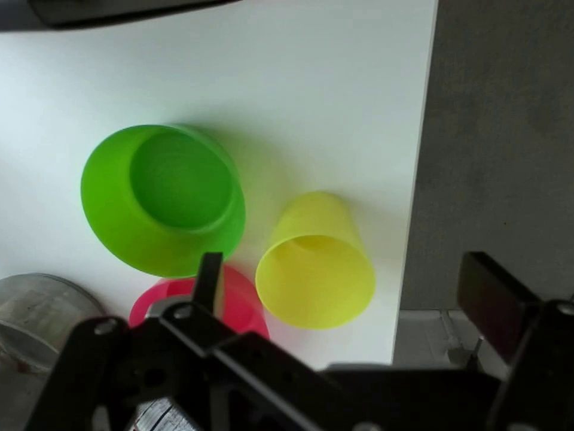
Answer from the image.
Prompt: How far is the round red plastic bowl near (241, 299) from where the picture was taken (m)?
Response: The camera is 0.389 m from the round red plastic bowl near (241, 299).

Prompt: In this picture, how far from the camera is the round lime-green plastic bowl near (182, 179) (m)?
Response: Somewhere near 0.345 m.

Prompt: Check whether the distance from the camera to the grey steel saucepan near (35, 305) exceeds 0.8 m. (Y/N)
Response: N

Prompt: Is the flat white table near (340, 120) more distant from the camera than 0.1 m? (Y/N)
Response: Y

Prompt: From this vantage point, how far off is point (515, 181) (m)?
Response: Looks like 1.136 m.

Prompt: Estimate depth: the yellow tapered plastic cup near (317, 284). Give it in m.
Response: Estimated at 0.329 m.

